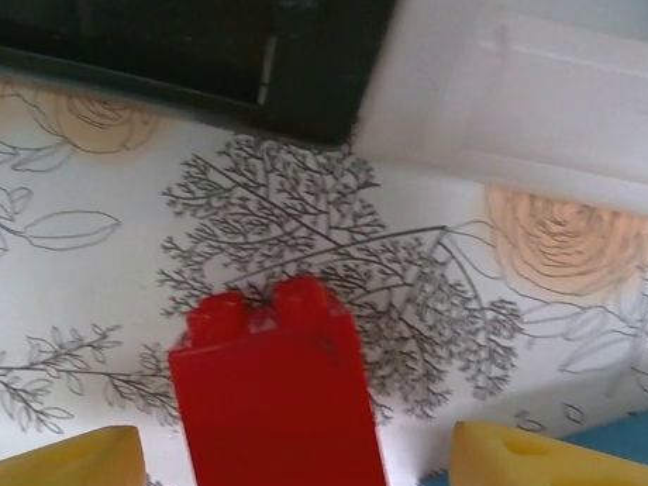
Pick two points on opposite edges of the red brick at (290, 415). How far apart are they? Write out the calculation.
Actual size ≈ 3.1 cm
Opposite edges: (186, 438), (369, 398)
Size in the image = sqrt((369 - 186)^2 + (438 - 398)^2) = 187 px
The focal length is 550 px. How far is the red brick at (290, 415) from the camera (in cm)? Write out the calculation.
Depth = focal length * actual size / size in the image = 550 * 3.1 / 187 = 9.1 cm
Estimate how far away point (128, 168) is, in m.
0.119
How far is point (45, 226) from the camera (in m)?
0.119
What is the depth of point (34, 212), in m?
0.119
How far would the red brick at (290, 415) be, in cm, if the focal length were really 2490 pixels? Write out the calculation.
Depth = focal length * actual size / size in the image = 2490 * 3.1 / 187 = 41.3 cm
